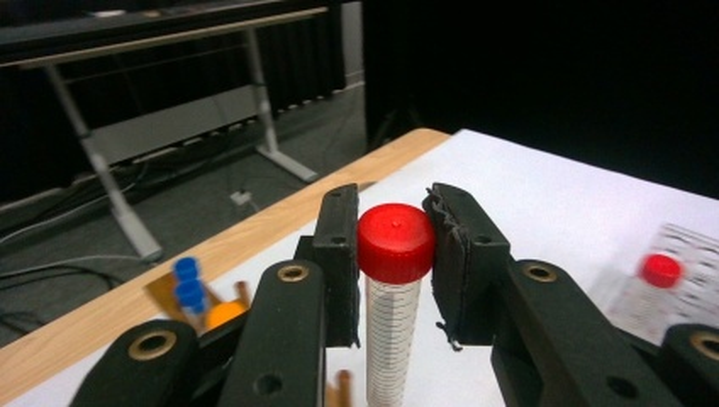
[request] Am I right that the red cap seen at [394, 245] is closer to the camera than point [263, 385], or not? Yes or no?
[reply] No
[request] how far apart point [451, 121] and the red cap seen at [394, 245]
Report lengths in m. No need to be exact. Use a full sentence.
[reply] Taking depth into account, point [451, 121] and the red cap seen at [394, 245] are 1.34 metres apart.
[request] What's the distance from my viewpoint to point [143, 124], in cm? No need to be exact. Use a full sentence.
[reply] In this image, the depth of point [143, 124] is roughly 151 centimetres.
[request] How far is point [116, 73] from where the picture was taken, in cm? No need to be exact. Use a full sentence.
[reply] Point [116, 73] has a depth from the camera of 160 centimetres.
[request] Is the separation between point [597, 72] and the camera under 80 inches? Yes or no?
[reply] Yes
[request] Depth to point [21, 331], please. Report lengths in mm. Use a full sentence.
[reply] Measured from the camera, point [21, 331] is 1127 millimetres away.
